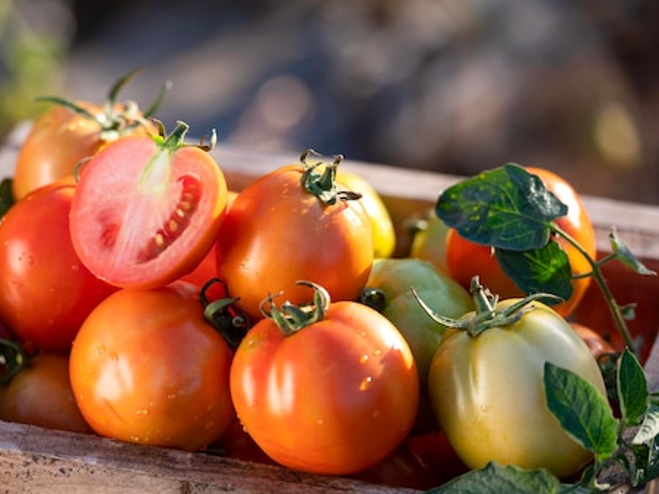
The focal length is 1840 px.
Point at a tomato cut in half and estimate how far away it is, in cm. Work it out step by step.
Position in the image: (146, 209)
Endpoints: (88, 268), (206, 152)
Span in pixels = √((206 - 88)² + (268 - 152)²) = 165 px
Actual span ≈ 6.4 cm
Depth = focal length × actual span / span in pixels = 1840 × 6.4 / 165 = 71.4 cm
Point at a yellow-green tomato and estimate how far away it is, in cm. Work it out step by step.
Position in the image: (510, 392)
Endpoints: (500, 462), (516, 300)
Span in pixels = √((516 - 500)² + (462 - 300)²) = 163 px
Actual span ≈ 6.0 cm
Depth = focal length × actual span / span in pixels = 1840 × 6.0 / 163 = 67.7 cm
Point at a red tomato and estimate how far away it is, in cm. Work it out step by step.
Position in the image: (326, 390)
Endpoints: (233, 393), (418, 388)
Span in pixels = √((418 - 233)² + (393 - 388)²) = 185 px
Actual span ≈ 6.9 cm
Depth = focal length × actual span / span in pixels = 1840 × 6.9 / 185 = 68.6 cm
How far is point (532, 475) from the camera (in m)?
0.667
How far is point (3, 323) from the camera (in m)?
0.790
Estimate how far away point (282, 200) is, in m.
0.715
